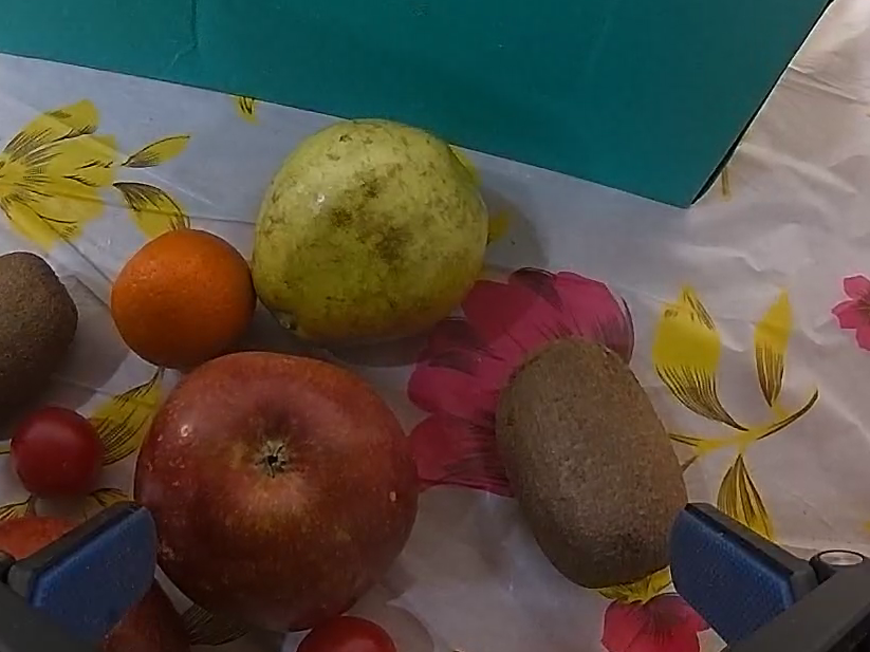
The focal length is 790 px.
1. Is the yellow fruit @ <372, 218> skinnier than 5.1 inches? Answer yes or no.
Yes.
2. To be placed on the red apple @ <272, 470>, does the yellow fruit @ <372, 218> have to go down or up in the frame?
Down.
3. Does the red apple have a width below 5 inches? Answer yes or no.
Yes.
